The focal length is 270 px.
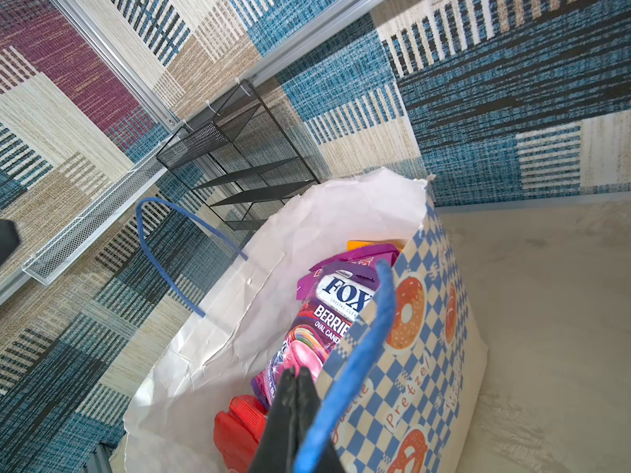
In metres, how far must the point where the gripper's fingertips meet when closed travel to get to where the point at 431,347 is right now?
0.15

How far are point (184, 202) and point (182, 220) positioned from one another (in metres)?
0.06

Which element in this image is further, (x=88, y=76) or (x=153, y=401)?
(x=88, y=76)

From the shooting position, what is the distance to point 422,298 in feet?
0.63

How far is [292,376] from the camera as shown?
8.8cm

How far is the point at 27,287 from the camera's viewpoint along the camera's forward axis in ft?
1.82

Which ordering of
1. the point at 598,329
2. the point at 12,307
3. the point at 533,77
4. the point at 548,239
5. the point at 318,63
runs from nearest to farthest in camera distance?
1. the point at 598,329
2. the point at 533,77
3. the point at 548,239
4. the point at 318,63
5. the point at 12,307

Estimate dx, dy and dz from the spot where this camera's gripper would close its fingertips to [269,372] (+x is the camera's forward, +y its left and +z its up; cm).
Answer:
(18.2, 4.0, -8.4)

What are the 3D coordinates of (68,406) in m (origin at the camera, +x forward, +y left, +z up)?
(0.606, 0.606, -0.390)

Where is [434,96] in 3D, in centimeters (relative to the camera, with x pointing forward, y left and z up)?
(44.8, -19.0, 21.4)

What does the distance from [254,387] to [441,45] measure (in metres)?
0.49

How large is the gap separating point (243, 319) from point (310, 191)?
16.2 centimetres

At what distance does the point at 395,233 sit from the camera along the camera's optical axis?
0.993 feet

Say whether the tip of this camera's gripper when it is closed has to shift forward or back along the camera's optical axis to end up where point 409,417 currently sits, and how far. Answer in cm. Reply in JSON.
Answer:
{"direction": "forward", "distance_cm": 10.0}

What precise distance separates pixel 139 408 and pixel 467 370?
32.7 centimetres

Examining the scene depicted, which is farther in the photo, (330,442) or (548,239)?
(548,239)

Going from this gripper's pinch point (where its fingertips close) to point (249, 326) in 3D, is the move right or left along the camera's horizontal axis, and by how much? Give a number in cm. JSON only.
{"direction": "left", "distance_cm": 7.2}

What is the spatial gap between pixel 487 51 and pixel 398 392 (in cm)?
42.5

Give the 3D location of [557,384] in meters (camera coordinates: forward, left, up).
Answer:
(0.315, -0.263, -0.151)

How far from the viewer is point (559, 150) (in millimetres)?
431

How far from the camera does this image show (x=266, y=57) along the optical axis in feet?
1.50

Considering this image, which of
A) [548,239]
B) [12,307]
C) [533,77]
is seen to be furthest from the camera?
[12,307]

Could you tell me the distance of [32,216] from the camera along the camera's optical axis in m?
0.56

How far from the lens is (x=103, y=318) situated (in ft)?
2.17

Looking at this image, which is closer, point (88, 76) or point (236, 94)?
point (236, 94)

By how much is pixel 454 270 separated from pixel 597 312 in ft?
0.79

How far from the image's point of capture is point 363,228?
32.8 centimetres
